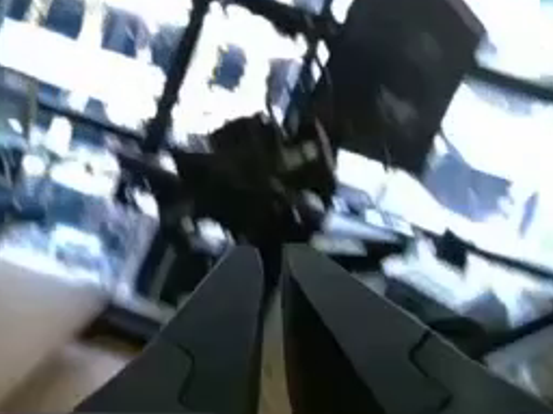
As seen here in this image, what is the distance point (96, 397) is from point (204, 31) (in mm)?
1616

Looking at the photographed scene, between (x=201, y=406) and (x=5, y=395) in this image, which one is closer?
(x=201, y=406)

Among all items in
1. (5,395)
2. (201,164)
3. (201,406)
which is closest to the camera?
(201,406)

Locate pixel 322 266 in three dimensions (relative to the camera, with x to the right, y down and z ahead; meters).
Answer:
(0.006, 0.008, 0.098)

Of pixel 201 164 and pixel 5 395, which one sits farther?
pixel 201 164

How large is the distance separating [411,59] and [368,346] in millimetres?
1399

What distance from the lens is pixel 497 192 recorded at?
3600 millimetres

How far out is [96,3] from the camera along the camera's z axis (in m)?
3.198

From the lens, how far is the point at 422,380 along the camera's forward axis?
0.067m

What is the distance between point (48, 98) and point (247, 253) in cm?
340.7

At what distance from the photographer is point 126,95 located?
130.02 inches

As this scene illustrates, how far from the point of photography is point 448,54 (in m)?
1.448

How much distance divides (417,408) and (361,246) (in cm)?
136.0

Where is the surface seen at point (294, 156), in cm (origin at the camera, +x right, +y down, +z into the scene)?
(1.4, -4.6, 62.9)

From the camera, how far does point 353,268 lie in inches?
53.43

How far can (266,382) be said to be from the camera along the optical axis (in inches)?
27.39

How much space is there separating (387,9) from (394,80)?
0.488 ft

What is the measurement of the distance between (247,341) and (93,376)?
63.0 centimetres

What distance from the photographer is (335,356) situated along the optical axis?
0.076m

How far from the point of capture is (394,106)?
1.445 meters

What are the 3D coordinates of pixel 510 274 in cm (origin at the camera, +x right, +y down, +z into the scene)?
(116.1, 33.5, 369.4)

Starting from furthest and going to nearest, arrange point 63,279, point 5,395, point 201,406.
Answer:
point 63,279 → point 5,395 → point 201,406
